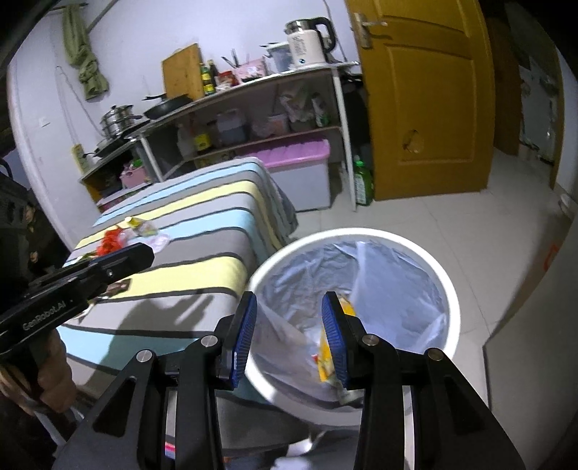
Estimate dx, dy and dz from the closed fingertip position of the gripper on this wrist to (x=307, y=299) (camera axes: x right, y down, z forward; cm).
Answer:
(3.2, 5.5, 22.0)

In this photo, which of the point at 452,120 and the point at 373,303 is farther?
the point at 452,120

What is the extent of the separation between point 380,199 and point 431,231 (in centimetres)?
34.5

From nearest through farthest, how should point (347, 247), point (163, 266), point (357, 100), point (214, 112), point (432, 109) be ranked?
point (163, 266), point (347, 247), point (432, 109), point (357, 100), point (214, 112)

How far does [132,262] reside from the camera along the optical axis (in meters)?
0.128

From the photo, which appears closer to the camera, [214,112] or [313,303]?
[313,303]

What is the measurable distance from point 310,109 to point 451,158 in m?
0.819

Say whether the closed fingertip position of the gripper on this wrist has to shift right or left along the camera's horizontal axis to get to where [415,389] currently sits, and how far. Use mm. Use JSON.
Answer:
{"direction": "right", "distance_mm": 47}

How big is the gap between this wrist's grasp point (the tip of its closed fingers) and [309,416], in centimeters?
10.5

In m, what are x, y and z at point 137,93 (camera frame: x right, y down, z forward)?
(-1.109, -1.103, 1.074)

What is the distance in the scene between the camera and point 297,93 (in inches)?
36.13

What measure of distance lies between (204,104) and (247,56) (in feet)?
1.126

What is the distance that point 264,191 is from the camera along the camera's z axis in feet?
1.487

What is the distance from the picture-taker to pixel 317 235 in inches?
12.06

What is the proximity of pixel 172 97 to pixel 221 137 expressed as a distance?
486 mm

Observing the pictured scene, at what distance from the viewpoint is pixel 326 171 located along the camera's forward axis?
100.9cm

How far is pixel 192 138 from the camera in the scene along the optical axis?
3.870 ft

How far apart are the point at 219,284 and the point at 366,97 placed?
994 mm

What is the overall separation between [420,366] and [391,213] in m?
1.101

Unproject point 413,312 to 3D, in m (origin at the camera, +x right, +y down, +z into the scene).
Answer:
(0.171, 0.095, 0.257)

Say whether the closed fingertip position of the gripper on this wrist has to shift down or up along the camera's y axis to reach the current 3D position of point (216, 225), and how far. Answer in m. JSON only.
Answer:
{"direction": "up", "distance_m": 0.061}

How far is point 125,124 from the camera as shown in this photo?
3.258 feet

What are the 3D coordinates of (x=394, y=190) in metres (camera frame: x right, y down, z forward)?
(0.574, -0.279, 1.069)

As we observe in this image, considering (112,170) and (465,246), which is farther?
(112,170)

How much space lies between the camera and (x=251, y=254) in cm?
28.9

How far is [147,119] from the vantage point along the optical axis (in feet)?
3.645

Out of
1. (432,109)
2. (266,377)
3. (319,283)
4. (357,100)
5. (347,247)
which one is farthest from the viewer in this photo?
(357,100)
